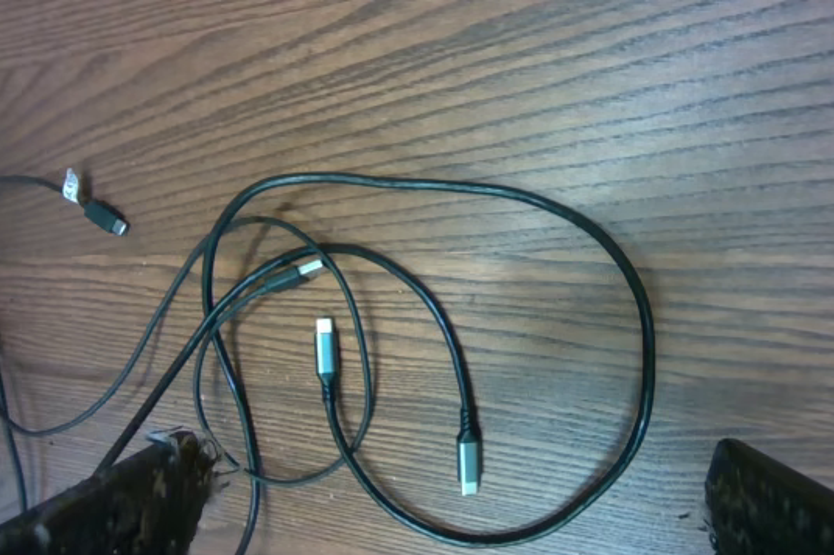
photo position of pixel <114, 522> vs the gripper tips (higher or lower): Lower.
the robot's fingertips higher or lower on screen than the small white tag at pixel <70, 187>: Lower.
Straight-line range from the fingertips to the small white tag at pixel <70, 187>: 322 mm.
